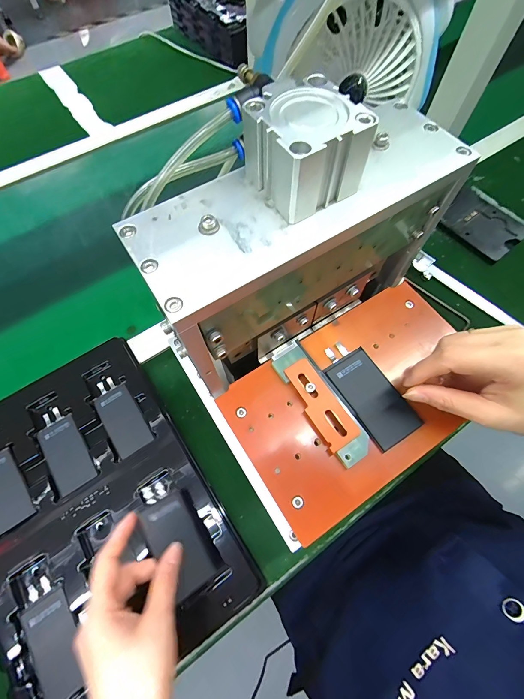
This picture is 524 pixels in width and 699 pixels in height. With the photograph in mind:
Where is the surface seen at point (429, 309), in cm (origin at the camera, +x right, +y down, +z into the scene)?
(16.7, -4.0, 31.5)

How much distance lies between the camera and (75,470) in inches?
13.92

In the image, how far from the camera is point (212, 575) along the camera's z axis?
11.43 inches

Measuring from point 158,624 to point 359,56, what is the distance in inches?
25.18

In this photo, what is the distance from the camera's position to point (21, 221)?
0.544m

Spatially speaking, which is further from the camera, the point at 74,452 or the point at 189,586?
the point at 74,452

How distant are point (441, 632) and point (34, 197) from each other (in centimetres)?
77.9

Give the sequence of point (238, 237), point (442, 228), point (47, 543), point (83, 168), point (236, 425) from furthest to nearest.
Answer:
point (83, 168), point (442, 228), point (47, 543), point (236, 425), point (238, 237)

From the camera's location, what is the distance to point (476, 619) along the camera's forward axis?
0.631ft

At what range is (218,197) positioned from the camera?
193mm

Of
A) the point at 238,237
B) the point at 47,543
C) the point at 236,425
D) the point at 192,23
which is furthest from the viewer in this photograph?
the point at 192,23

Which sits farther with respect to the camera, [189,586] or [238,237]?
[189,586]

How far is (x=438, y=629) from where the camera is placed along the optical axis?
192mm

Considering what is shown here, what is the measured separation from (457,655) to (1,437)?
460mm

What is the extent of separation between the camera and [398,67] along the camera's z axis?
0.443 metres

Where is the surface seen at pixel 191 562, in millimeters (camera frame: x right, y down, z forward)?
(-65, 197, 291)

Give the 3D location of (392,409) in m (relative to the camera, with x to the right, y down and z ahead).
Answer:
(0.113, 0.052, 0.272)

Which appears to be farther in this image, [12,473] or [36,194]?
[36,194]

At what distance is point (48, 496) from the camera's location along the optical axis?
13.49 inches

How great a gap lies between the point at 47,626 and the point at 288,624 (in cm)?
31.7

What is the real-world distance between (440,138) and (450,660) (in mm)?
321

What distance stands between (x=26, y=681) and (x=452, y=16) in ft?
2.850

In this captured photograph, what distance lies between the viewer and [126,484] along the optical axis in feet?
1.133
